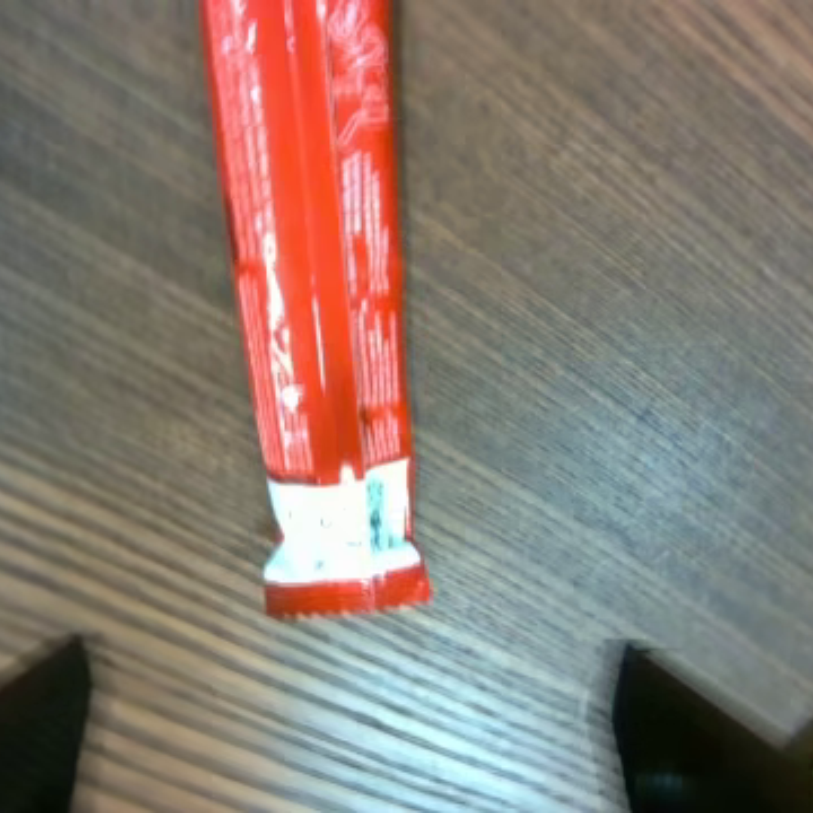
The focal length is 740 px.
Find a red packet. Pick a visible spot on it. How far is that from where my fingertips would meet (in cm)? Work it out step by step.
Where the fingertips would meet: at (348, 673), depth ≈ 9.5 cm
Red packet: at (299, 53), depth ≈ 10.9 cm
Forward = object depth - fingertip depth = 10.9 - 9.5 = 1.4 cm
Right of the fingertips ≈ -0.7 cm
Down from the fingertips ≈ -8.7 cm
Distance = √(forward² + right² + down²) = √(1.4² + (-0.7)² + (-8.7)²) = 8.8 cm
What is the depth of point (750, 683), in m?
0.176
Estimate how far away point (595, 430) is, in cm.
14.9
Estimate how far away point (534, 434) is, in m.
0.148
